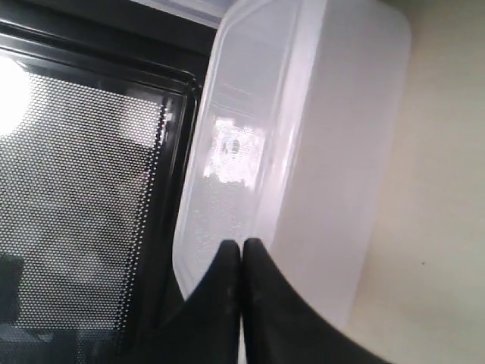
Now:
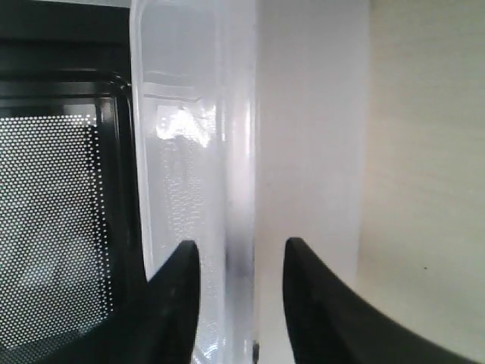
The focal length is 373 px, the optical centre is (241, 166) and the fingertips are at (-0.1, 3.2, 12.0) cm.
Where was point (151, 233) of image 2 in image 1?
[186, 217]
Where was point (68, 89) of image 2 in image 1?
[148, 79]
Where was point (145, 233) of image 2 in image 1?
[181, 218]
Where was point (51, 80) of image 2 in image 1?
[137, 68]
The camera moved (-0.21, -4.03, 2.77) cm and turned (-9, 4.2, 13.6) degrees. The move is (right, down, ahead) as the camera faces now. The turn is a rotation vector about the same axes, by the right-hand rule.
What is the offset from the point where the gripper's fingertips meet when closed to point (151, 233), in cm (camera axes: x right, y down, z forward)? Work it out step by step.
Match in image 1: (186, 217)
Lens distortion: small
Corrected for the turn = (186, 217) rotated by (9, -4.2, -13.6) degrees = (165, 174)
Disparity in y = 174 - 233 = -59 px
Pixels from centre = 174 - 166 = 8 px
Depth = (focal length · move down - pixels from centre · move ahead) / disparity = (373 · (-4.03) - 8 · 2.77) / (-59) = (-1503.19 - 22.16) / (-59) = -1525.35 / (-59) = 25.9 cm
Right of the camera = (x - centre x) · depth / focal length = (151 - 241) · 25.9 / 373 = -6.2 cm
Down from the camera = (y - centre y) · depth / focal length = (233 - 166) · 25.9 / 373 = 4.7 cm
Offset = (right, down, depth) - fingertips = (-6.2, 4.7, 25.9) - (-0.1, 3.2, 12.0) = (-6.1, 1.5, 13.9) cm
Between the fingers? no
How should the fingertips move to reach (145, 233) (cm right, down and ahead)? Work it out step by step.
Match in image 1: (181, 218)
Lens distortion: small
Corrected for the turn = (181, 218) rotated by (9, -4.2, -13.6) degrees = (161, 176)
Disparity in y = 176 - 233 = -57 px
Pixels from centre = 176 - 166 = 10 px
Depth = (focal length · move down - pixels from centre · move ahead) / disparity = (373 · (-4.03) - 10 · 2.77) / (-57) = (-1503.19 - 27.7) / (-57) = -1530.89 / (-57) = 26.9 cm
Right of the camera = (x - centre x) · depth / focal length = (145 - 241) · 26.9 / 373 = -6.9 cm
Down from the camera = (y - centre y) · depth / focal length = (233 - 166) · 26.9 / 373 = 4.8 cm
Offset = (right, down, depth) - fingertips = (-6.9, 4.8, 26.9) - (-0.1, 3.2, 12.0) = (-6.8, 1.6, 14.9) cm
Between the fingers? no
